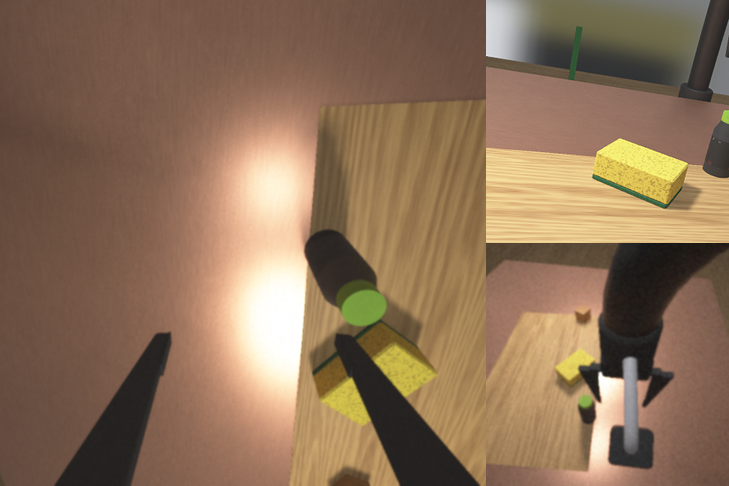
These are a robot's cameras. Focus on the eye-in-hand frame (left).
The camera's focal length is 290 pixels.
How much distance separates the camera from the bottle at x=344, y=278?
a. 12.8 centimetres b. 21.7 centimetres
b. 21.7 centimetres
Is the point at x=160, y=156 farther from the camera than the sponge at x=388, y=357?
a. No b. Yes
a. No
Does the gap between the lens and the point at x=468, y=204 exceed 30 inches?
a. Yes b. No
b. No
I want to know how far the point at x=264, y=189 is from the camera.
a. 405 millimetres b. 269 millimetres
b. 269 millimetres
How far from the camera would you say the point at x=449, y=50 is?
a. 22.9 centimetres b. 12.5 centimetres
a. 22.9 centimetres
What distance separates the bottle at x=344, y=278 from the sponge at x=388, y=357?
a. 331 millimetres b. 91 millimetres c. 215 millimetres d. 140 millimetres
d. 140 millimetres
